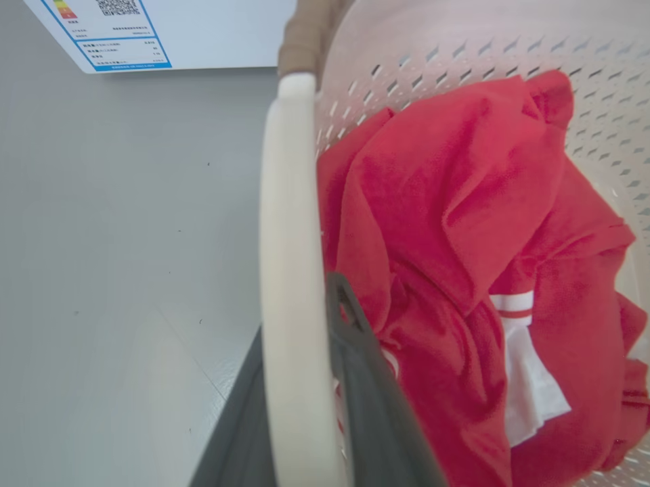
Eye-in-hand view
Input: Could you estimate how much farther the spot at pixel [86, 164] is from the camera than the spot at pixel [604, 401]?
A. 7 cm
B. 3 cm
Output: A
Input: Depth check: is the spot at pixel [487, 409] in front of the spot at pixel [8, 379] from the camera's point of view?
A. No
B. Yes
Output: B
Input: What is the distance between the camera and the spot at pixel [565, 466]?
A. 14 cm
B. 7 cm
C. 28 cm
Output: A
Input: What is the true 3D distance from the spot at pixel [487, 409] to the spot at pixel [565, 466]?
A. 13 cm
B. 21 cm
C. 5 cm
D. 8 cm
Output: C
